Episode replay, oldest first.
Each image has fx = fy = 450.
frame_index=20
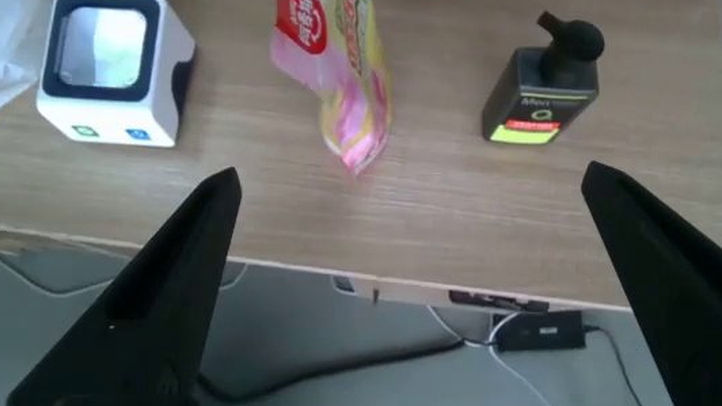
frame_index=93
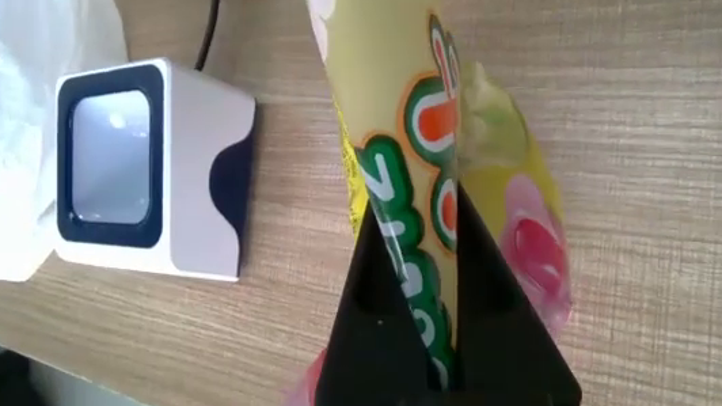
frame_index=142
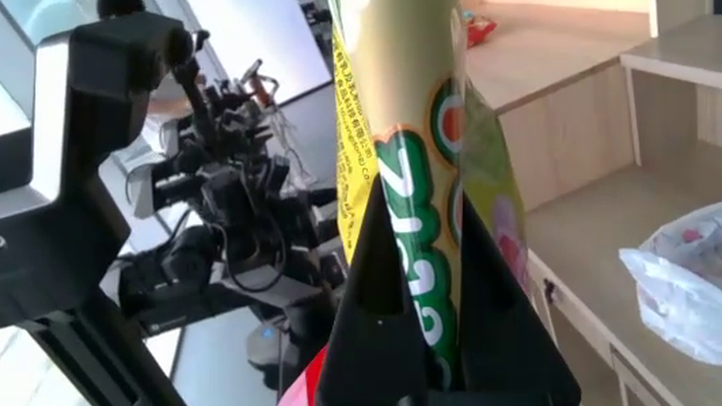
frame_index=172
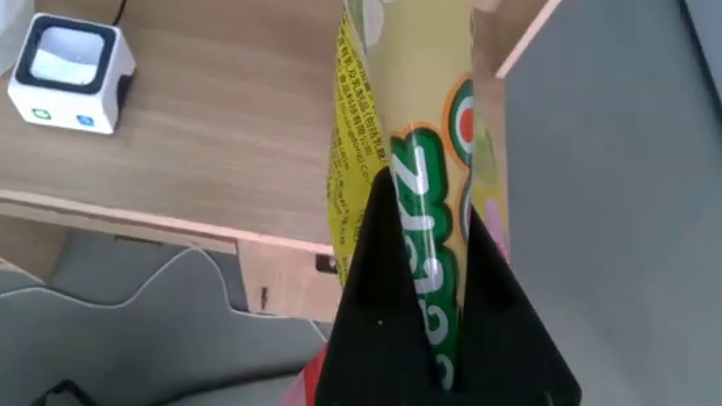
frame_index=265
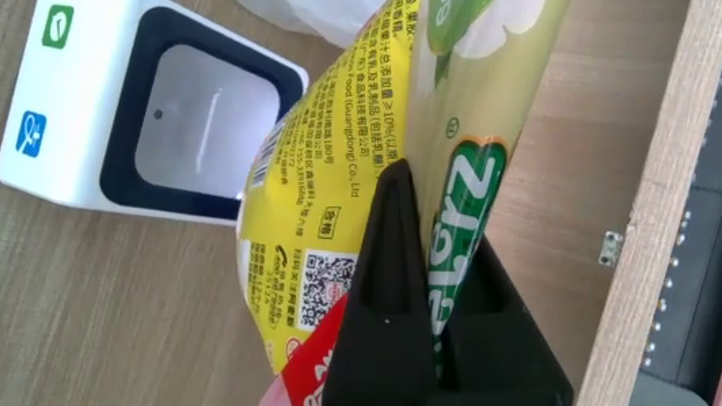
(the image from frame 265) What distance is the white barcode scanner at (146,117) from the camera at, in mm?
Close to 188 millimetres.
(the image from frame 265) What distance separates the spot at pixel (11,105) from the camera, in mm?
About 197 millimetres from the camera.
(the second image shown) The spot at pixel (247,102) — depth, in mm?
I'd say 248 millimetres.
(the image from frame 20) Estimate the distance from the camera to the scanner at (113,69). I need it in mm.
355 millimetres or so.
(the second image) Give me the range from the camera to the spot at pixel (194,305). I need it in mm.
Close to 269 millimetres.
